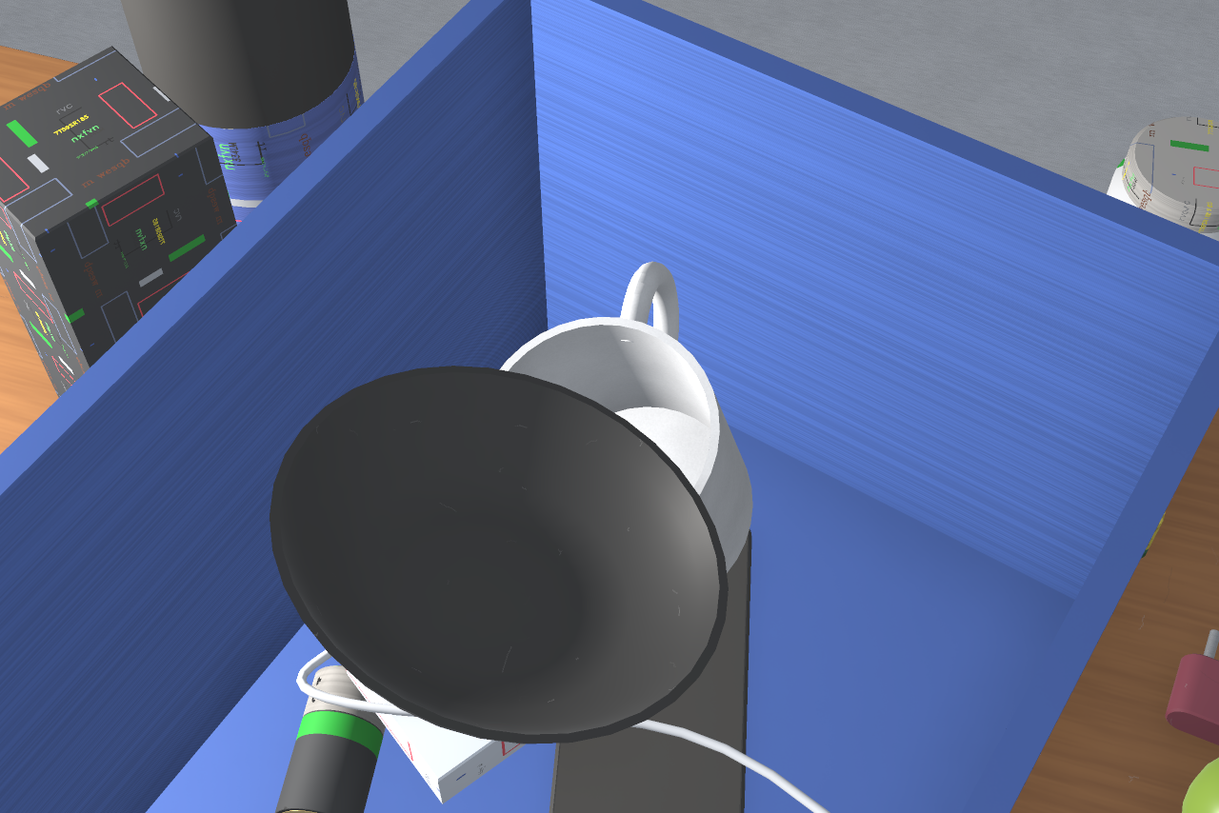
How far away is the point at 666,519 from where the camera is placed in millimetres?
538

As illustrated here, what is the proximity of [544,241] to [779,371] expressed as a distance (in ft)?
0.402

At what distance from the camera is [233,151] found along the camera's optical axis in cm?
66.7

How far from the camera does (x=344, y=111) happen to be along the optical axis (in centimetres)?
68.3

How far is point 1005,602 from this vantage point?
70.1 centimetres

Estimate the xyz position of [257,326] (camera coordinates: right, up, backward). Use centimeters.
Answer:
(-12.0, 2.8, -55.7)

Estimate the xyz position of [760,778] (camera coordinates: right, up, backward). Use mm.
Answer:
(61, -150, -654)

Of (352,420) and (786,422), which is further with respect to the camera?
(786,422)

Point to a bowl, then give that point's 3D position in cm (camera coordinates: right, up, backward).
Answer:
(498, 555), at (-3.6, -4.9, -53.0)

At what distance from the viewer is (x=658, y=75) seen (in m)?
0.612

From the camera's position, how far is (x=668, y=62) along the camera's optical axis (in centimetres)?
60.4

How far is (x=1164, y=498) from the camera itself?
1.558ft

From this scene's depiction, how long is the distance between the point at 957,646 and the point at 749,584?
3.61 inches

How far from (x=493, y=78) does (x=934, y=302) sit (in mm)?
189

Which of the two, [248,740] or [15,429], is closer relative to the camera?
[248,740]

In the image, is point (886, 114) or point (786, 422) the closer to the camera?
point (886, 114)

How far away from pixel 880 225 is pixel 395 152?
0.590 ft

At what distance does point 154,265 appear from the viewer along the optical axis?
620 mm
